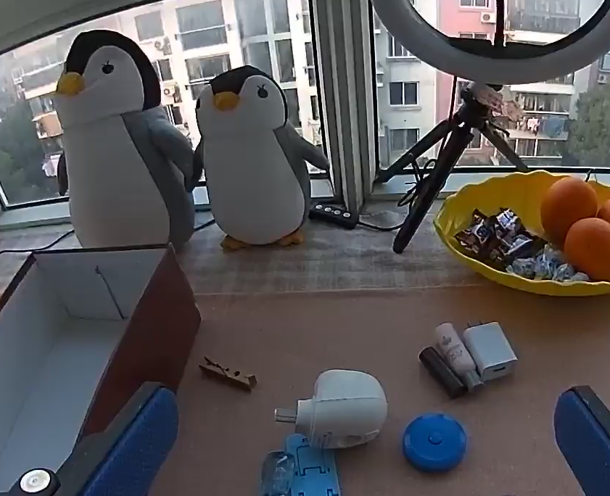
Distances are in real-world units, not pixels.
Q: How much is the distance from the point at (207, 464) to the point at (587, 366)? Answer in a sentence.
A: A string stretched from the point at (207, 464) to the point at (587, 366) would measure 34.9 centimetres.
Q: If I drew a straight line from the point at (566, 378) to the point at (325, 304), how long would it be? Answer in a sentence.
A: The 3D distance between the point at (566, 378) and the point at (325, 304) comes to 25.1 centimetres.
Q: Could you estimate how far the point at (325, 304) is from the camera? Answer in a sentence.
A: The z-distance from the camera to the point at (325, 304) is 46.4 centimetres.
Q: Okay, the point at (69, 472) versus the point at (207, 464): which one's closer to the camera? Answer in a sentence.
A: Weighing the point at (69, 472) against the point at (207, 464) for camera distance, the nearer is the point at (69, 472).
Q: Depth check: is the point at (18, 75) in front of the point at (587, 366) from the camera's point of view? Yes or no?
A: No.
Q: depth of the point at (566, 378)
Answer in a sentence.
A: In camera coordinates, the point at (566, 378) has a depth of 33.8 centimetres.
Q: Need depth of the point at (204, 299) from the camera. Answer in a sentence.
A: The depth of the point at (204, 299) is 49.6 centimetres.
